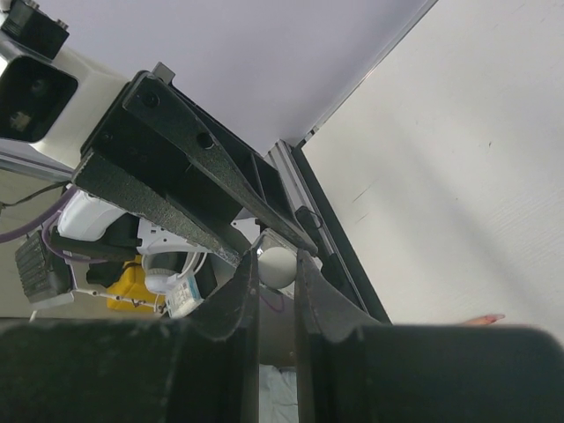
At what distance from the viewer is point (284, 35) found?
2.190ft

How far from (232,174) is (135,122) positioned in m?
0.060

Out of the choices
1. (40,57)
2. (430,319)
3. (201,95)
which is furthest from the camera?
(201,95)

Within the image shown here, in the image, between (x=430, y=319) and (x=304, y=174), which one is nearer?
(x=430, y=319)

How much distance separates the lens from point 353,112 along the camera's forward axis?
70.7 cm

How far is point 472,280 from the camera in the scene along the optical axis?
466 millimetres

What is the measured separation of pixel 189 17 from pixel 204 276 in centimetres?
59.2

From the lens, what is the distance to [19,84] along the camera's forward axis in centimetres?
15.0

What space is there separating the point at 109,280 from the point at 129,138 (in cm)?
256.9

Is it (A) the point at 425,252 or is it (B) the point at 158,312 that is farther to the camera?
(B) the point at 158,312

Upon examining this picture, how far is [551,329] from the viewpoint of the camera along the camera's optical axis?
0.394 metres

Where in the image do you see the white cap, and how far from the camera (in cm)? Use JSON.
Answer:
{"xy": [279, 265], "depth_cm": 12.8}

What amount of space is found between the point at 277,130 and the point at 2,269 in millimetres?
2255

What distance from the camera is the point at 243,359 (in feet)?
0.192

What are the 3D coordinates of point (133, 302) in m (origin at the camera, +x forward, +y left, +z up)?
(2.346, 1.026, -0.595)

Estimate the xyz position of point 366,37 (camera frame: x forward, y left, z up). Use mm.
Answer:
(720, -175, 376)

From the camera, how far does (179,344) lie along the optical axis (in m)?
0.034

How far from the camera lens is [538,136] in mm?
450
